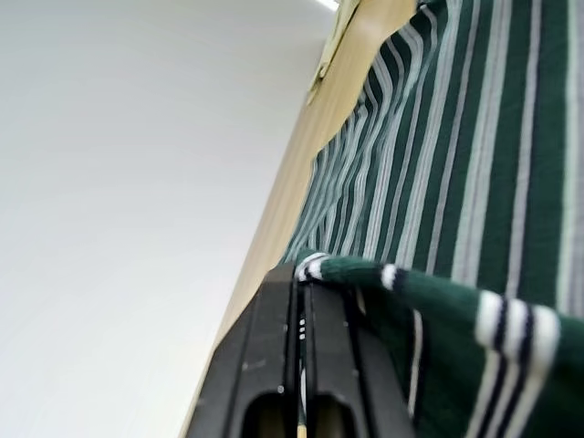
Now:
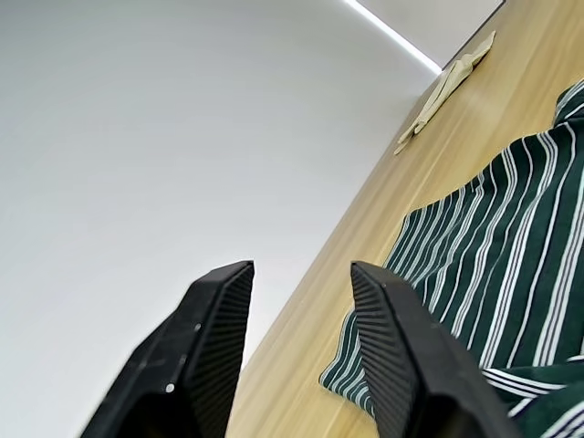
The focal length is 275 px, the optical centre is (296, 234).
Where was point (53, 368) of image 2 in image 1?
out of view
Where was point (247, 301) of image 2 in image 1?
on the gripper
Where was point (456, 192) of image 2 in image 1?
[348, 121]
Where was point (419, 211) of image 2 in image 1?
[323, 151]
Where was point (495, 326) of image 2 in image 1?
[369, 252]
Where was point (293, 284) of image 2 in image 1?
[234, 262]
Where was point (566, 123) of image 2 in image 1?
[424, 6]
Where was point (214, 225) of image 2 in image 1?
[127, 222]
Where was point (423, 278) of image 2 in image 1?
[321, 221]
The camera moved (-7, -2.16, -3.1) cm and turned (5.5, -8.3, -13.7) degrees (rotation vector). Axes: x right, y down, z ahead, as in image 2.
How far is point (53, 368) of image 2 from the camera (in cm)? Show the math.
Same point in image 1: out of view, so can't triangulate
Depth ~ 56.8 cm
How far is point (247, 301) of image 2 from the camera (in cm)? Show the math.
Same point in image 1: it moves with the camera, so can't triangulate
Depth ~ 9.0 cm
